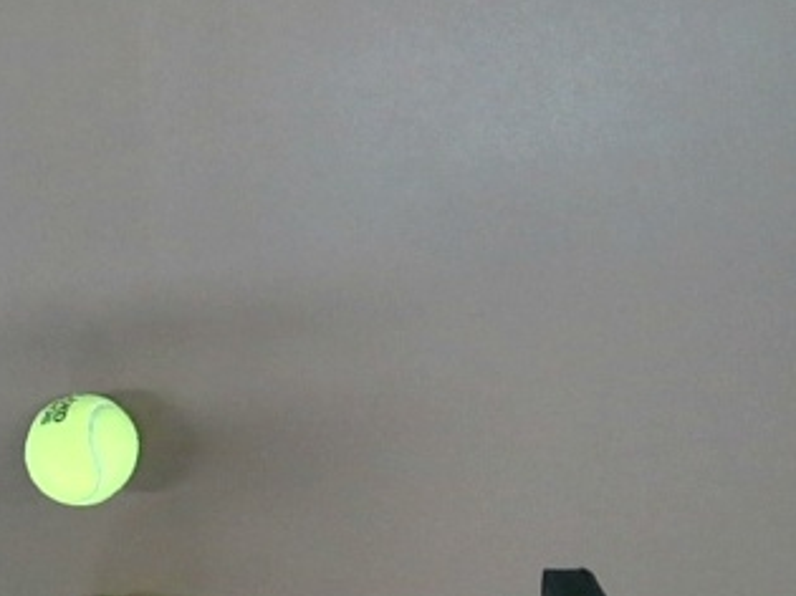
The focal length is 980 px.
I'm wondering whether the yellow-green tennis ball seen at (79,438) is less wide than 5 inches. Reply YES or NO.
Answer: YES
